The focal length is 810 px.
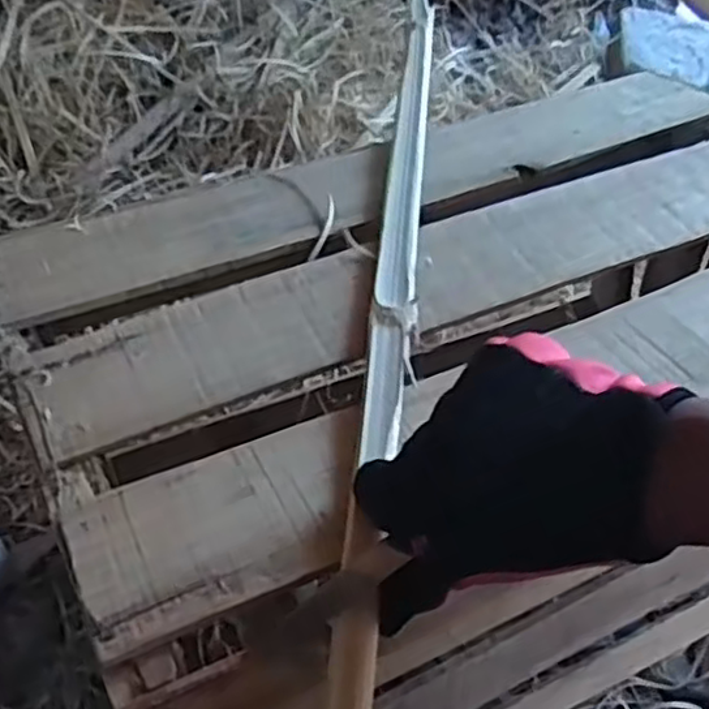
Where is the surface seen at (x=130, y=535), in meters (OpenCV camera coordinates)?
(-0.106, 0.087, 0.392)

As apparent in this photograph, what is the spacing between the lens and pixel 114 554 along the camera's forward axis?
15.10 inches

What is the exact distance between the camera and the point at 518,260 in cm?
53.6

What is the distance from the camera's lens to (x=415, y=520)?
34.4 centimetres

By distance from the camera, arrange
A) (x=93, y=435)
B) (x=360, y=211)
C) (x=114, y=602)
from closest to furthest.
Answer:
1. (x=114, y=602)
2. (x=93, y=435)
3. (x=360, y=211)

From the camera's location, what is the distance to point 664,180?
596mm

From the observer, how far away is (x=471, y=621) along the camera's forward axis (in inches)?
16.88

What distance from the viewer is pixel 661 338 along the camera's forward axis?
482 millimetres

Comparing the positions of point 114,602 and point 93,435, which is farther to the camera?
point 93,435

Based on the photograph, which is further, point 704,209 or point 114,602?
point 704,209

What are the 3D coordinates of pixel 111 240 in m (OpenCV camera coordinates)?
(-0.160, -0.074, 0.559)

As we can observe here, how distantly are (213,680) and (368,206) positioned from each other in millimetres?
346

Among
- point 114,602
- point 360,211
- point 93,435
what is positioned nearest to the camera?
point 114,602

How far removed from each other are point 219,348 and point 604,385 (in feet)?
0.794

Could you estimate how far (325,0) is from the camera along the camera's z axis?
3.886 feet

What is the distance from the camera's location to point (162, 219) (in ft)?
1.892

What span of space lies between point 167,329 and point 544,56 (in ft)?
3.167

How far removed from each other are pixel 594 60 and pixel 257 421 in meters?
0.806

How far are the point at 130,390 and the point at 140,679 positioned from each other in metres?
0.167

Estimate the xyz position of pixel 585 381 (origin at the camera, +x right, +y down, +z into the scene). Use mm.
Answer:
(93, 11, 321)

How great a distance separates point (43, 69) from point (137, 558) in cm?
80.5

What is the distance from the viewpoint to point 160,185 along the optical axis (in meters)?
0.967

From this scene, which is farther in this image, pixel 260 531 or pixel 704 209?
pixel 704 209
